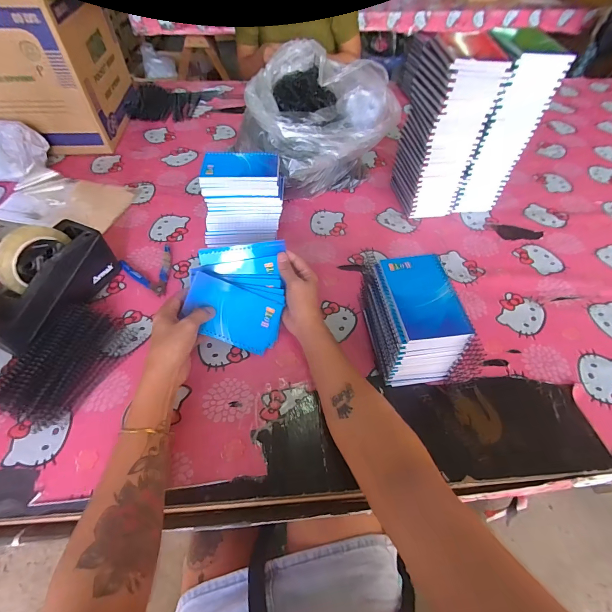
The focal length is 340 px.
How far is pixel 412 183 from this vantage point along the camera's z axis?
0.66 meters

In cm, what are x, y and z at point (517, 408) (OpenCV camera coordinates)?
(29.0, 14.0, 45.9)

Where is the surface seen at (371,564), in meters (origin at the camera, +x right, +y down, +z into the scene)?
(0.089, 0.349, 0.455)

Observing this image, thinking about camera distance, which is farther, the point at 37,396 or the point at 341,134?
the point at 341,134

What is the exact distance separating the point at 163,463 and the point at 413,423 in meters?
0.32

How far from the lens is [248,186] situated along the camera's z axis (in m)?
0.59

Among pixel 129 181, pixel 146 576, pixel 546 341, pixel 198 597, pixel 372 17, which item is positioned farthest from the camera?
pixel 372 17

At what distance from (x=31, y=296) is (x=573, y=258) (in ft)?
2.99

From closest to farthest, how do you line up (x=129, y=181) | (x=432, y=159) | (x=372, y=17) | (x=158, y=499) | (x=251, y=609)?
1. (x=158, y=499)
2. (x=251, y=609)
3. (x=432, y=159)
4. (x=129, y=181)
5. (x=372, y=17)

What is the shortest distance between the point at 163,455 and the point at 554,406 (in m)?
0.51

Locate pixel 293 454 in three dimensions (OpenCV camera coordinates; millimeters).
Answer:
(-15, 186, 420)

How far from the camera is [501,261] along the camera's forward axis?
0.63m

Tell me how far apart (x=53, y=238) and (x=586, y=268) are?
35.97 inches

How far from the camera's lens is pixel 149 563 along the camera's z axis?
12.29 inches

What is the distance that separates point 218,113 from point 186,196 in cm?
39.8

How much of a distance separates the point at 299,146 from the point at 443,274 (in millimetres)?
373

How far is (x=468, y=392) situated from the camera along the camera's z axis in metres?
0.47

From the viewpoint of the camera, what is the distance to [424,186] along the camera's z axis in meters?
0.65

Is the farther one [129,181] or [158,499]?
[129,181]

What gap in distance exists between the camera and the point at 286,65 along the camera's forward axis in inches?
27.59

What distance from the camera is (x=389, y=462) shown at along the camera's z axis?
1.114ft

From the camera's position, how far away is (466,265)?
625 mm
